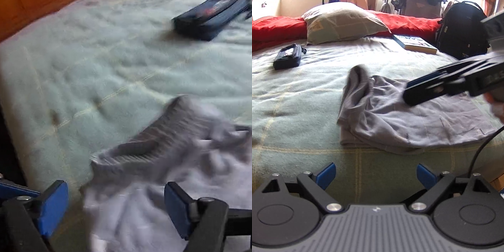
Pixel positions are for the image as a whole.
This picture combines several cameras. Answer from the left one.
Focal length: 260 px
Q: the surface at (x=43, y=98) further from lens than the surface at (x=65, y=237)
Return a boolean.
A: true
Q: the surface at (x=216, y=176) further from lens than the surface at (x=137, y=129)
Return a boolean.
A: false
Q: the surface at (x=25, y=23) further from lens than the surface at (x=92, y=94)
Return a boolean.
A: true
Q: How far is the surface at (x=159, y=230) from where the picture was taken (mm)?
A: 198 millimeters
